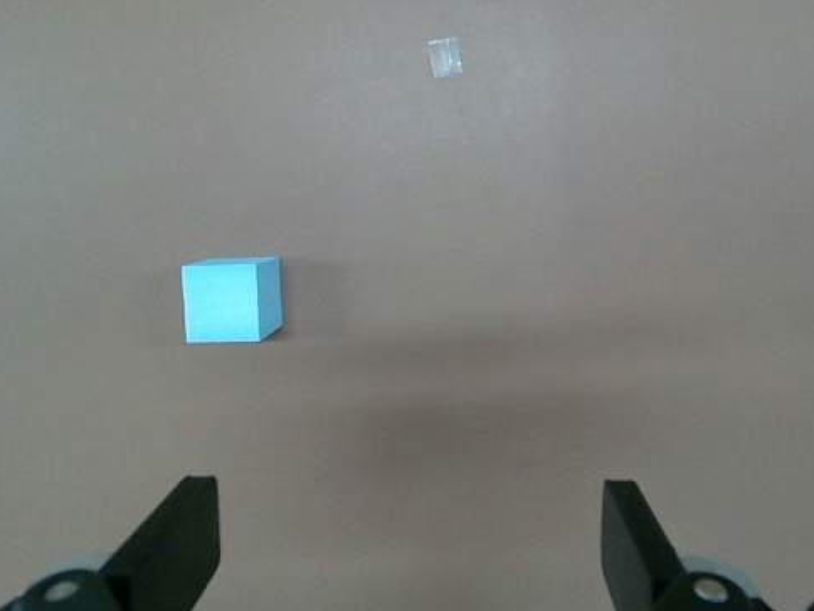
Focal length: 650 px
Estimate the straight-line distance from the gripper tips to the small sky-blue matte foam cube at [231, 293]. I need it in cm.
Estimated at 38.3 centimetres.

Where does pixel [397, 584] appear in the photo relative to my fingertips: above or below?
Pixel [397, 584] appears below the fingertips in the photo.

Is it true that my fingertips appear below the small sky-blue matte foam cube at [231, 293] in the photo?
Yes.

